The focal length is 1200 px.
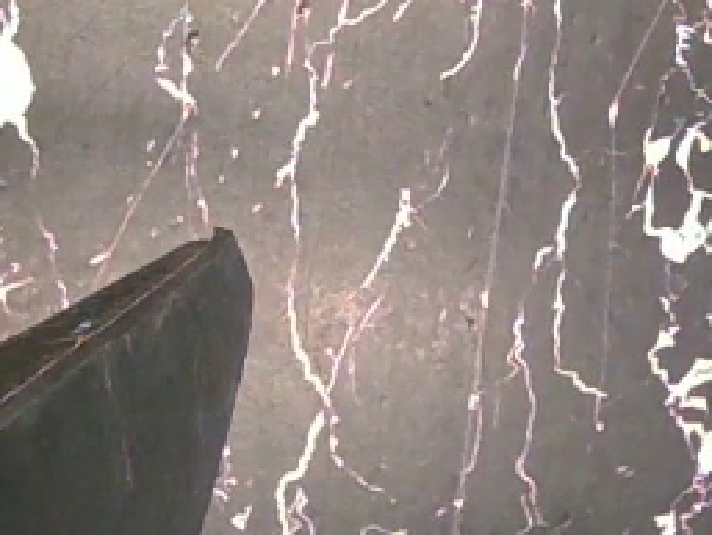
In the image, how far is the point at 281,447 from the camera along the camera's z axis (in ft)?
1.058

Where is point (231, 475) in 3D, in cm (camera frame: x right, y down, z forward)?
(-2.9, 5.1, 31.9)

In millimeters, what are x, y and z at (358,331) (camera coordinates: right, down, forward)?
(2, 16, 321)

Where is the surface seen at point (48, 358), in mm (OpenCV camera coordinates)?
(-26, 7, 112)

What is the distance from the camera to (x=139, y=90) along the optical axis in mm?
285

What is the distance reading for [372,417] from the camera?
32.9cm

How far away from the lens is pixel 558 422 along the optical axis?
13.83 inches

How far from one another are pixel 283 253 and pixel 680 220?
12.0cm

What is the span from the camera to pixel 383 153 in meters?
0.310

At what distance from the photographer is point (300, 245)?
309 millimetres

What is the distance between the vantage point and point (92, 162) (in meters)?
0.286

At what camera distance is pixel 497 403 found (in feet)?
1.122

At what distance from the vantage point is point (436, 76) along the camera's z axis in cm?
30.9
